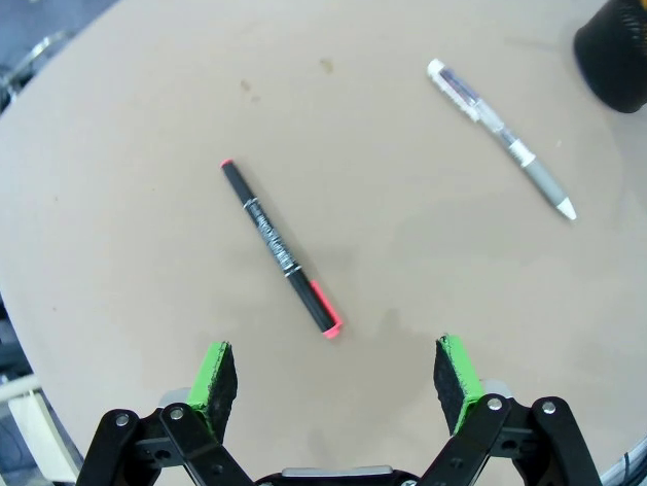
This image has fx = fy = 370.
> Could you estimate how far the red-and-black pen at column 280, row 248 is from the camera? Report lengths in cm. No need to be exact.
23 centimeters
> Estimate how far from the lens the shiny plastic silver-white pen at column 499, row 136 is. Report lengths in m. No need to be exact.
0.22 meters
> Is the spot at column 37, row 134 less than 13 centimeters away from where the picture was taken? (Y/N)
N
